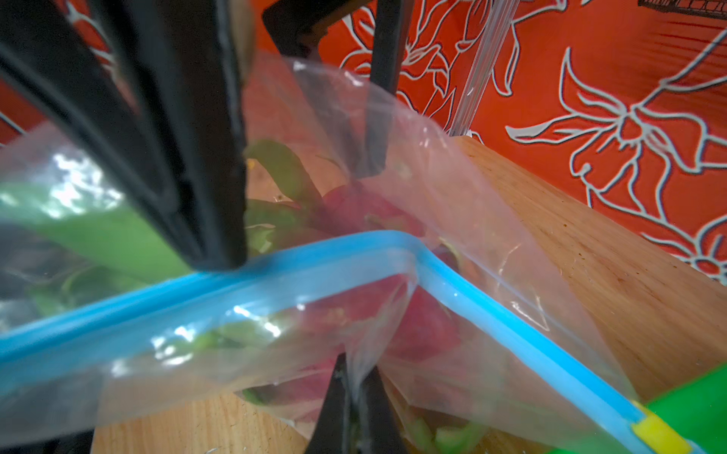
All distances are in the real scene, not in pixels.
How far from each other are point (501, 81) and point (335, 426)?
0.76 m

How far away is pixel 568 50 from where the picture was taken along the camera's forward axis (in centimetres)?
49.7

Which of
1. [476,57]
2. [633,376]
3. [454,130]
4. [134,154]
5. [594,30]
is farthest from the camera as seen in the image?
[454,130]

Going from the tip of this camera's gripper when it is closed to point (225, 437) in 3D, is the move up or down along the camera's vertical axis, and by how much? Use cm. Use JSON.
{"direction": "down", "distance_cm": 8.7}

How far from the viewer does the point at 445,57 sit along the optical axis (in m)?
0.58

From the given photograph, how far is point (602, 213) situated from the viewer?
49.6cm

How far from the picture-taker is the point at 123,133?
58mm

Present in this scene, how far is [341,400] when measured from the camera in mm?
70

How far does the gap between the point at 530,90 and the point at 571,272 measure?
41.8 cm

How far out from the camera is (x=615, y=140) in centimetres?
46.3

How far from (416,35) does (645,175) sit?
47.8cm

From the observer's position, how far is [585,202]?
1.696ft

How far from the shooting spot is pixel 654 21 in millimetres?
399

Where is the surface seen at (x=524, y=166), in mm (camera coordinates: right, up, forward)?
(404, 123, 606)

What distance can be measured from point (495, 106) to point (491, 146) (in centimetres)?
9.0

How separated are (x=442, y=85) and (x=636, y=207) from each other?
17.45 inches

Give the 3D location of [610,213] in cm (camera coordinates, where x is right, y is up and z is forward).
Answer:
(48.9, 1.4, 48.7)

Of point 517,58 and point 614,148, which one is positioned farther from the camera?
point 517,58

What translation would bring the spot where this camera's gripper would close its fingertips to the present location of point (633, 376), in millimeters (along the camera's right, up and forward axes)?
(266, -88, 149)

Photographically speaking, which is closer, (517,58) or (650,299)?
(650,299)

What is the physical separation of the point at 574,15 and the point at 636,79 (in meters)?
0.16

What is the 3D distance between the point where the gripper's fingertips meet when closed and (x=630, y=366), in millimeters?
323

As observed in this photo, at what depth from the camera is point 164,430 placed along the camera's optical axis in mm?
172

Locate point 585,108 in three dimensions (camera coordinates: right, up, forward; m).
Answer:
(0.444, 0.205, 0.491)

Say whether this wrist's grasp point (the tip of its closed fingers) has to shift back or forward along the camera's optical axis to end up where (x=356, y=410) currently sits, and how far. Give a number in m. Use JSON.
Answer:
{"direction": "back", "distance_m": 0.024}

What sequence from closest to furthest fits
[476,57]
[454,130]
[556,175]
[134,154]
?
1. [134,154]
2. [556,175]
3. [476,57]
4. [454,130]

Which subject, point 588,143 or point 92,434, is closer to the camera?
point 92,434
